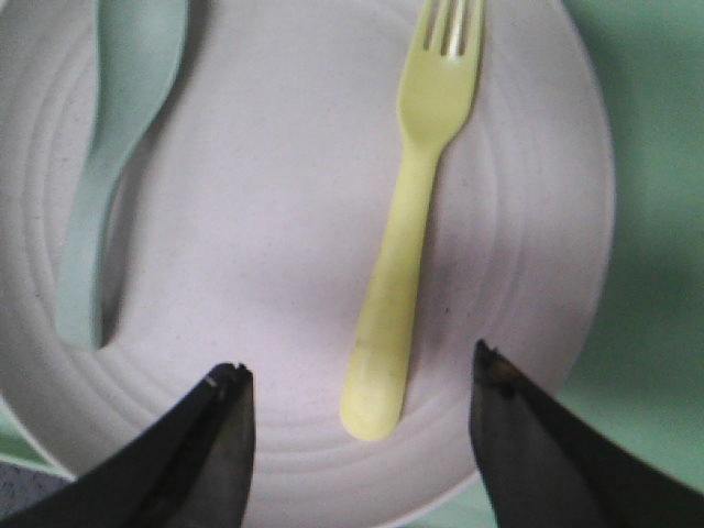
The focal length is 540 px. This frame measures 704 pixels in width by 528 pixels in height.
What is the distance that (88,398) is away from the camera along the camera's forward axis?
209mm

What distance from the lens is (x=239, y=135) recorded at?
20.5cm

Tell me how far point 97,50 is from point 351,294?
132 millimetres

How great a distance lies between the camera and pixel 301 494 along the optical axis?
193 mm

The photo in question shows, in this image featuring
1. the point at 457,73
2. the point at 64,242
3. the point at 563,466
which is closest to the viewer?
the point at 563,466

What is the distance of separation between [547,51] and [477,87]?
0.025 meters

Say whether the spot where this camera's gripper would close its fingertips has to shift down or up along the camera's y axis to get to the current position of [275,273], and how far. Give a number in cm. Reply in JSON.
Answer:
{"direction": "up", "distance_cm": 2.3}

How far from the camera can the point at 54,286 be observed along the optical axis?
214 mm

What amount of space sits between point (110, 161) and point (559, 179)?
163 millimetres

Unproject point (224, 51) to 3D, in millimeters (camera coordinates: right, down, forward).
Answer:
(-46, -75, 205)

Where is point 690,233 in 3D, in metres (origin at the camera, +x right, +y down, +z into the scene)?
(0.116, -0.006, 0.186)

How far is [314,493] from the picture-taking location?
19.2 centimetres

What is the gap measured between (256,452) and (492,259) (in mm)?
114

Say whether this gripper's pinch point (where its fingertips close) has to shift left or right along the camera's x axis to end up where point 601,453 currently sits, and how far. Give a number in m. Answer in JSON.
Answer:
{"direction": "right", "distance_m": 0.032}

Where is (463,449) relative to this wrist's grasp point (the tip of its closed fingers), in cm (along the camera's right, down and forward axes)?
(3.5, 3.4, 6.5)

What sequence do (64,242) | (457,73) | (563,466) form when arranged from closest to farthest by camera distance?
(563,466) → (457,73) → (64,242)

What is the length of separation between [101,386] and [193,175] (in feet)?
0.296

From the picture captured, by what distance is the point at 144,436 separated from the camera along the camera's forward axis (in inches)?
3.31

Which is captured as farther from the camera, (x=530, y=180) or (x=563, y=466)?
(x=530, y=180)

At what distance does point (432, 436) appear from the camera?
0.190 m

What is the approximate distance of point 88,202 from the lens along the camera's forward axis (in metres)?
0.205

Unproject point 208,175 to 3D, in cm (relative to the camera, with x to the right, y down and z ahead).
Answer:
(-5.4, -2.9, 20.8)

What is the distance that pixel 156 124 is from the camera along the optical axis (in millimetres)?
210

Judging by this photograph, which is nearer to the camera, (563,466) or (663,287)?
(563,466)

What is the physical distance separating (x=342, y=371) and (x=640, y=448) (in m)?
0.108

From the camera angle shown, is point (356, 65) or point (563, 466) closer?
point (563, 466)

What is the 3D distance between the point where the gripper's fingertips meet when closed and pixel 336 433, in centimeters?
9.7
